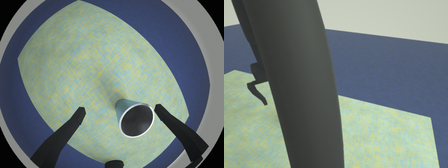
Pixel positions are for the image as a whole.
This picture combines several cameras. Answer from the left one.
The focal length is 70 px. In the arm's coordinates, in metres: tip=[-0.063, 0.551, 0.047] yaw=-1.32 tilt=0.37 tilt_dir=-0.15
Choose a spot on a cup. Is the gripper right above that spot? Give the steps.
Cup: pixel (133, 117)
Spot straight below the gripper: (112, 98)
Error right in the image ≈ 0.048 m
Error up in the image ≈ -0.044 m
Image right, in the arm's axes = (cos(yaw), sin(yaw)) = (cos(-1.32), sin(-1.32)) = (0.248, -0.969)
Image up, in the arm's axes = (-sin(yaw), cos(yaw)) = (0.969, 0.248)
Move = error right × image right + error up × image up = 0.048 × (0.248, -0.969) + (-0.044) × (0.969, 0.248) = (-0.031, -0.057) m
Goal = tip + move = (-0.063, 0.551) + (-0.031, -0.057) = (-0.094, 0.494) m
Length of the move = √((-0.031)² + (-0.057)²) = 0.065 m
Lined up (within 0.02 m)? 0.065 ≥ 0.02, so no
